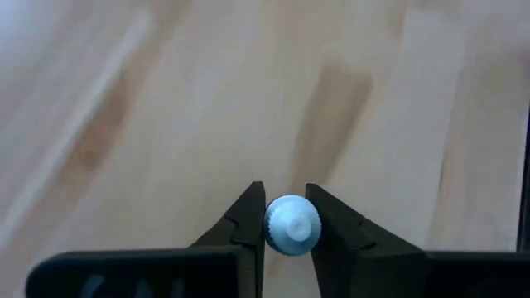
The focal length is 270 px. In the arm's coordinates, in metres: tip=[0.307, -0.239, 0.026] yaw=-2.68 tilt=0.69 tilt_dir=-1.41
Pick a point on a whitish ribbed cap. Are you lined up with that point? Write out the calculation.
Whitish ribbed cap: at (291, 223)
Going straight down, the gripper lands at: (277, 204)
Gap right in the picture ~ -0.012 m, after correcting for the viewing angle (in raw pixels, the point is right of the landing spot)
Gap up in the picture ~ -0.011 m
Picture right, in the arm's axes = (cos(yaw), sin(yaw)) = (cos(-2.68), sin(-2.68)) = (-0.895, -0.445)
Picture up, in the arm's axes = (-sin(yaw), cos(yaw)) = (0.445, -0.895)
Move = gap right * picture right + gap up * picture up = -0.012 * (-0.895, -0.445) + (-0.011) * (0.445, -0.895) = (0.006, 0.015) m
New position = tip + move = (0.307, -0.239) + (0.006, 0.015) = (0.313, -0.224) m
Distance to move = sqrt(0.006**2 + 0.015**2) = 0.016 m
Lined up (within 0.02 m)? 0.016 < 0.02, so yes
